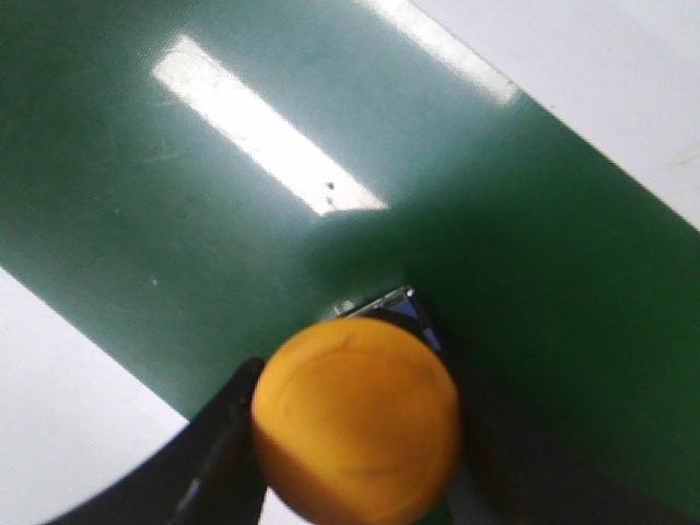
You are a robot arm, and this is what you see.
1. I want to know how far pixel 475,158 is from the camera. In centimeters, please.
Around 16.4 centimeters.
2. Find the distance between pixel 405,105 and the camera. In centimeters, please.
Maybe 16.5 centimeters.
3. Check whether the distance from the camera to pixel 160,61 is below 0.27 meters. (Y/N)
Y
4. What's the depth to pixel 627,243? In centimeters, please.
Estimated at 16.2 centimeters.
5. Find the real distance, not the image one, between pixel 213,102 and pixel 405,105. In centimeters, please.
6.0 centimeters or so.
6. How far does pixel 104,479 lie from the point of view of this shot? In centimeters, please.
Maybe 25.4 centimeters.
